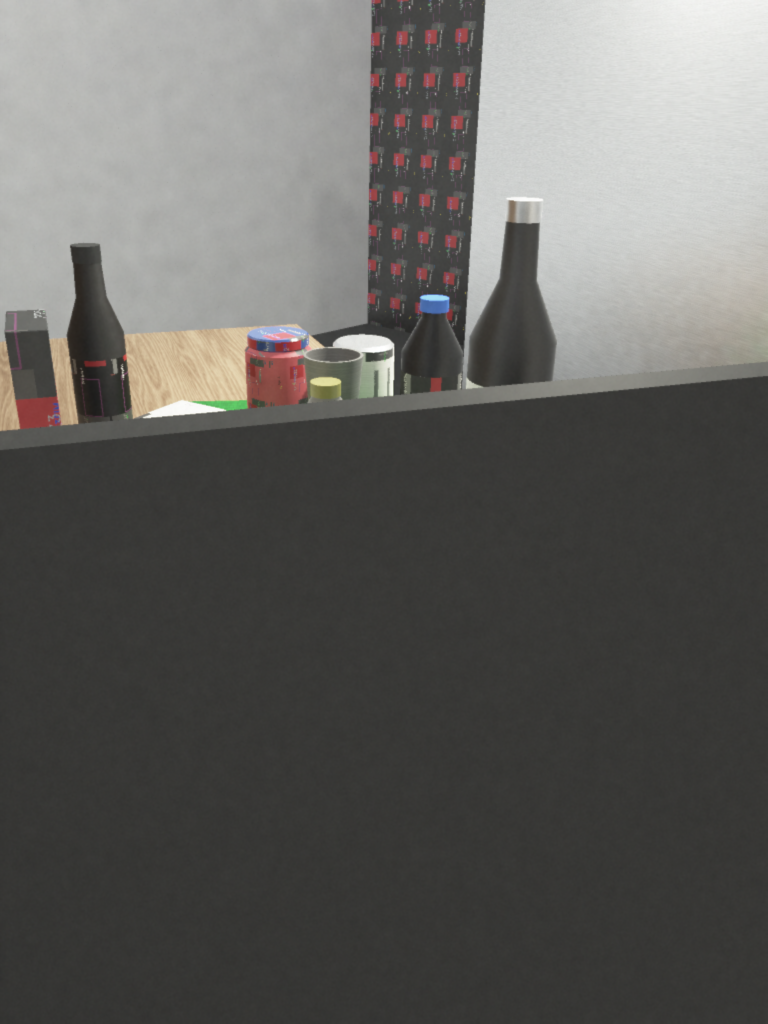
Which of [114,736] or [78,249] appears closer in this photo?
[114,736]

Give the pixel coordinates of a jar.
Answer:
(276,366)

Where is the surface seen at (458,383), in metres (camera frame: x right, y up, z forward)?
(0.079, 0.137, 0.926)

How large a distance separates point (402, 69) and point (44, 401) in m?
3.91

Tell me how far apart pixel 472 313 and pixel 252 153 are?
261.4 cm

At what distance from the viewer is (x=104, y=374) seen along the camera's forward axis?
940 mm

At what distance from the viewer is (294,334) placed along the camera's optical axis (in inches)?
41.65

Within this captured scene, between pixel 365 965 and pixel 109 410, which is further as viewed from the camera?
pixel 109 410

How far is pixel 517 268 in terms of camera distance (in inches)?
28.35

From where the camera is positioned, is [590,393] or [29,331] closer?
[590,393]

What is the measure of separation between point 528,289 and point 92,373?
0.48 m

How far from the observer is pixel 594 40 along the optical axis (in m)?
1.24

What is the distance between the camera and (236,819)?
15.32 inches

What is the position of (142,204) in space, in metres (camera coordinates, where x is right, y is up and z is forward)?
(-0.993, 1.265, 3.580)

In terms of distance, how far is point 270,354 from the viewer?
40.76 inches

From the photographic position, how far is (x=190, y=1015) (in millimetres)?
430

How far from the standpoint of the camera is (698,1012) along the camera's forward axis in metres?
0.60

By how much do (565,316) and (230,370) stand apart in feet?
1.78
